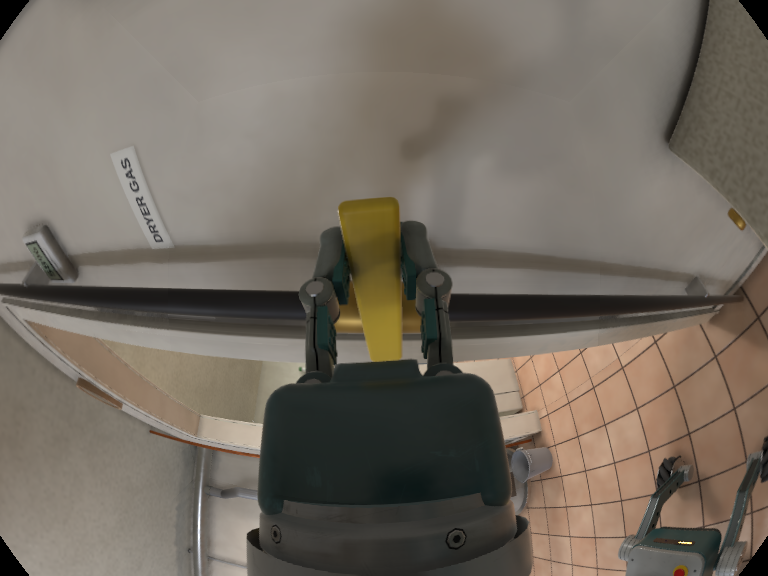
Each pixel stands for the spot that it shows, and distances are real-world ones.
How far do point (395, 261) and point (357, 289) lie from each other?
0.077 ft

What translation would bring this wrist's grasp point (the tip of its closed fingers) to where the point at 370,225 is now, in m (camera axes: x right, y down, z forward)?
(-0.001, -0.007, -0.023)

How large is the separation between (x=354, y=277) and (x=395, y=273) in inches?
0.69

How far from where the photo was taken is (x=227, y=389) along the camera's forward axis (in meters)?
2.551

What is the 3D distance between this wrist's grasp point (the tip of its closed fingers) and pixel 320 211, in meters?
0.086

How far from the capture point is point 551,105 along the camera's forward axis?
12.4cm

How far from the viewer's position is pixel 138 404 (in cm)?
75.2

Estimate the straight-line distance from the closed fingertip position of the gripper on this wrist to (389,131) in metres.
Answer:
0.080

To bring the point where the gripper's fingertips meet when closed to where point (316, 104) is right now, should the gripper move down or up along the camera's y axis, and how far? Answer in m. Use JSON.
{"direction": "up", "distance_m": 0.087}

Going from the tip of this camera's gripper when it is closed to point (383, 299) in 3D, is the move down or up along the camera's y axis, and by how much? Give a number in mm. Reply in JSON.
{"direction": "down", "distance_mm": 21}

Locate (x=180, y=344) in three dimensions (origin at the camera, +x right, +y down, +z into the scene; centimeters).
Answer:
(-27.8, 7.7, 29.9)

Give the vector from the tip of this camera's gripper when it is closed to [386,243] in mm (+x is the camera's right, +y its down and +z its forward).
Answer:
(5, -1, -16)

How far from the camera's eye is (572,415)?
3.725 feet

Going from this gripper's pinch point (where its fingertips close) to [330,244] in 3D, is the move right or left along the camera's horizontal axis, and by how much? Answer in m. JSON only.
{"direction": "left", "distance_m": 0.018}

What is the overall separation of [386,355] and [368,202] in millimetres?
111

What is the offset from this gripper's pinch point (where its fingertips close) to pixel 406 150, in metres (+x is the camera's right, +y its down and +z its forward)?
(0.018, -0.069, 0.035)

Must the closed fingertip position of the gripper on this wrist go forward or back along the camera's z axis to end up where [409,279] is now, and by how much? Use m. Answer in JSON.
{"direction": "back", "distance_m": 0.019}

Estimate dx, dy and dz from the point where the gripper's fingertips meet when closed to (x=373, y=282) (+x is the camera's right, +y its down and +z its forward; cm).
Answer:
(0.0, 1.3, 0.1)

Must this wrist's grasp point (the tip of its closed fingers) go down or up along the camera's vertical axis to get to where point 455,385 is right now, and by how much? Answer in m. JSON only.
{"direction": "down", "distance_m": 0.037}

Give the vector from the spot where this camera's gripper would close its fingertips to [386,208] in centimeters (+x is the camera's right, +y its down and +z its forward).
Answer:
(0.5, -1.2, -2.8)
